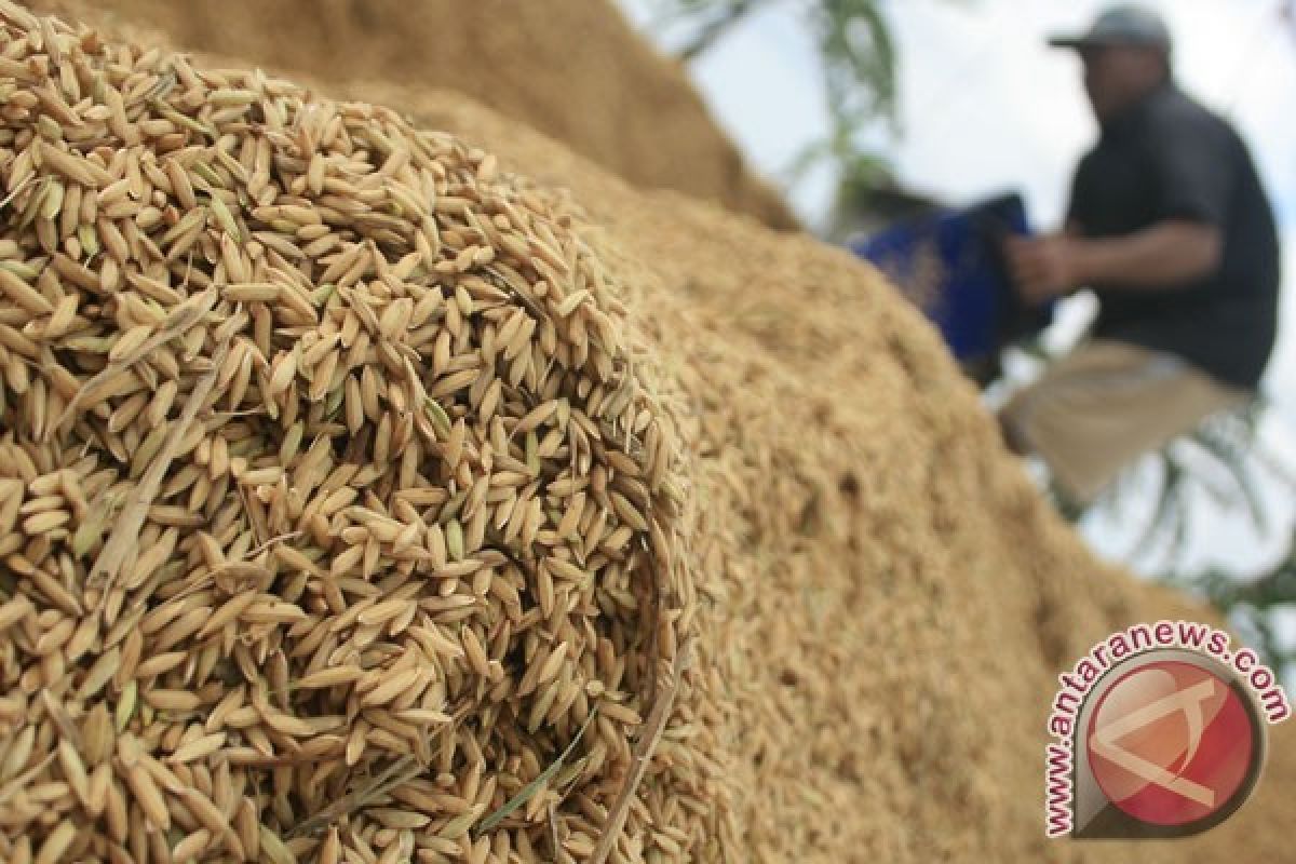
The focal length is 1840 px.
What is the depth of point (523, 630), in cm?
170.9
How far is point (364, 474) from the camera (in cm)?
167.5
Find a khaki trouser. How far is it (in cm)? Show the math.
Position in the image: (1110, 409)
Edges: (1012, 437), (1251, 394)
Apparent size = sqrt((1251 - 1012)**2 + (437 - 394)**2) = 243 px
Physical size ~ 45.3 cm
Distance = focal length * physical size / apparent size = 1840 * 45.3 / 243 = 343.0 cm
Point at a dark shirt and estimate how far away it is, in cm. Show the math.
Position in the image: (1198, 190)
Edges: (1141, 103), (1237, 385)
Apparent size = sqrt((1237 - 1141)**2 + (385 - 103)**2) = 298 px
Physical size ~ 52.2 cm
Distance = focal length * physical size / apparent size = 1840 * 52.2 / 298 = 322.3 cm
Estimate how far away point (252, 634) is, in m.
1.632
